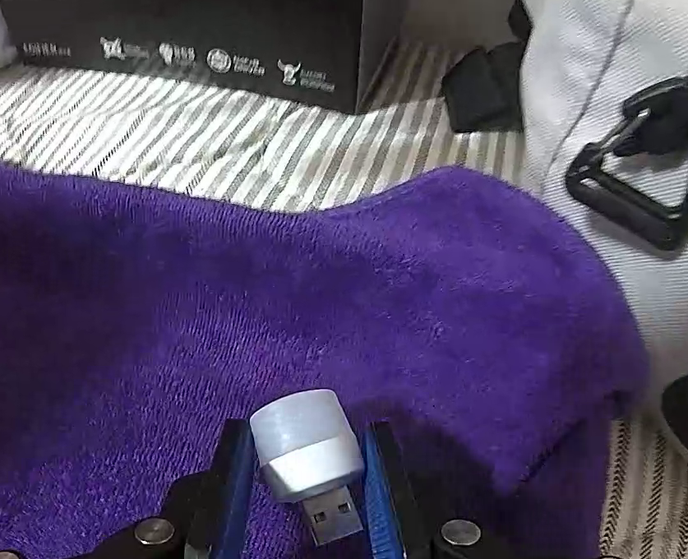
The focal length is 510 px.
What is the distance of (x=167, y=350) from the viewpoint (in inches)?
5.63

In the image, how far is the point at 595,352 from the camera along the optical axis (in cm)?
10.9

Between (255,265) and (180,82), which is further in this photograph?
(180,82)

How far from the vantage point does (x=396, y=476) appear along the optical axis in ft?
0.299

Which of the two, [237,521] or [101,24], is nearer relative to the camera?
[237,521]

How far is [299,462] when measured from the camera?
10.3 centimetres

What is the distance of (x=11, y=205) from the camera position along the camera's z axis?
0.143 meters

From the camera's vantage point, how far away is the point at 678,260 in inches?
3.95

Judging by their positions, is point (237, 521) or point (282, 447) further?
point (282, 447)

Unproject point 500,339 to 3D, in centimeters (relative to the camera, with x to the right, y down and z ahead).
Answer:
(4.0, 1.5, 12.5)

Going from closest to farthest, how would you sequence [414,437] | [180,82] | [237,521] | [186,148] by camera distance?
[237,521]
[414,437]
[186,148]
[180,82]

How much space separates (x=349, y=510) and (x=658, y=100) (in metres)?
0.111

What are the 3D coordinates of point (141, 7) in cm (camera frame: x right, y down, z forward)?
(-8.9, -12.5, 19.3)

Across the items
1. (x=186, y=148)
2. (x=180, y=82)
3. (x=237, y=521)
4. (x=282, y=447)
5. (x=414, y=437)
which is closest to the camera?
(x=237, y=521)

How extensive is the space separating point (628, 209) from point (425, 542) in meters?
0.081

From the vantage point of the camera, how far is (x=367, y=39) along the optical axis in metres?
0.193

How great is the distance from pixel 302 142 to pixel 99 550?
0.580 ft

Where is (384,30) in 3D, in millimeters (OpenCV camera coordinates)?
(20, -117, 217)

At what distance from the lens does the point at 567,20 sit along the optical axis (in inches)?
4.22

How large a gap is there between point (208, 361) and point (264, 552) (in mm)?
57

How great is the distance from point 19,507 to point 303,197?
0.147 metres

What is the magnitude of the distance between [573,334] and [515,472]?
1.46 inches

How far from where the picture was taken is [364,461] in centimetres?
10.8
